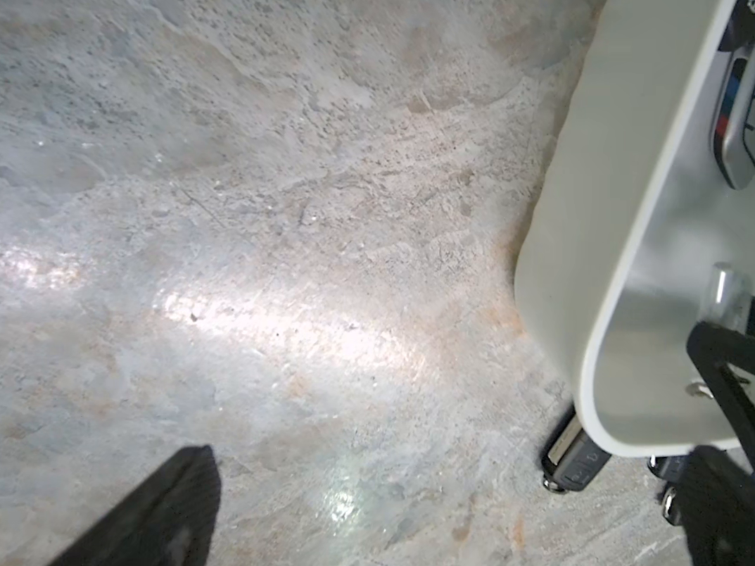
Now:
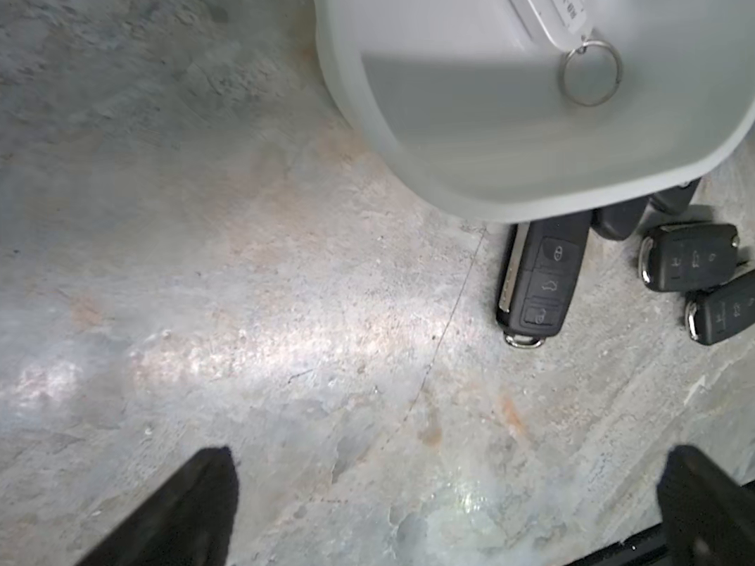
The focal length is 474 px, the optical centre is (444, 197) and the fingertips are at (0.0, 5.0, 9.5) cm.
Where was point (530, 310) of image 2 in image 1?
[572, 470]
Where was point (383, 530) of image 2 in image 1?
out of view
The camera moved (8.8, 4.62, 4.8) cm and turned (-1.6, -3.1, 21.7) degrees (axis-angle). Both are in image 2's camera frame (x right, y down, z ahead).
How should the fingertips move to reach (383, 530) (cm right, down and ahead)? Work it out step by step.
Match in image 1: out of view, so can't triangulate
Depth ≈ 20.3 cm
Right of the camera ≈ -2.6 cm
Down from the camera ≈ 13.4 cm
From the fingertips = (right, down, depth) - fingertips = (-2.6, 13.4, 20.3) - (0.0, 5.0, 9.5) = (-2.6, 8.4, 10.8) cm
If I closed now, would that point be between the fingertips? no
